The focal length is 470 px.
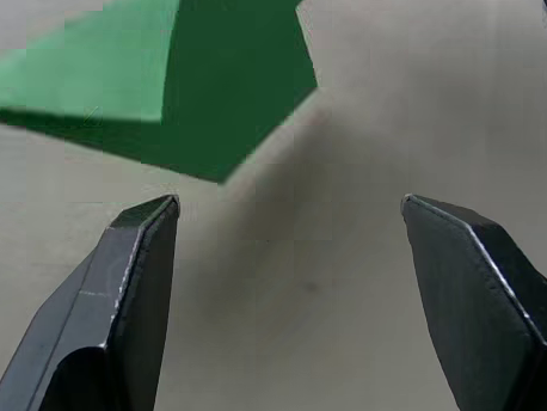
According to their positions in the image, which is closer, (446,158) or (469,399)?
(469,399)

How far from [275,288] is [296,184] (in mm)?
46

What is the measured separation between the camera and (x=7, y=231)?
0.483ft

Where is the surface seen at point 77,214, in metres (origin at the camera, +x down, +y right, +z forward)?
(0.003, -0.066, 0.156)

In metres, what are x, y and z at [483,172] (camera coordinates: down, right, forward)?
(-0.016, 0.100, 0.227)

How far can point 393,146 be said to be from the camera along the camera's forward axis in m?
0.214

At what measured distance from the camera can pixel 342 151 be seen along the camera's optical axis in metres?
0.202

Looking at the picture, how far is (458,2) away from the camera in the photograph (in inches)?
12.02

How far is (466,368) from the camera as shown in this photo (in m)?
0.075

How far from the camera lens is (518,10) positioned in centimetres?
32.6

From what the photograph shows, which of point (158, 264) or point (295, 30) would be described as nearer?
point (158, 264)

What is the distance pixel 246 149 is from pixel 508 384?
12.8cm

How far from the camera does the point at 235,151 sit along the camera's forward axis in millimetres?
171

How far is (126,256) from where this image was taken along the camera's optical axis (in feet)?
0.229

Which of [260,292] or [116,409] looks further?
[260,292]

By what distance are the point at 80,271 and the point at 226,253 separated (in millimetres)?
93

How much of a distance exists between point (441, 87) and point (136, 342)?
0.749 feet
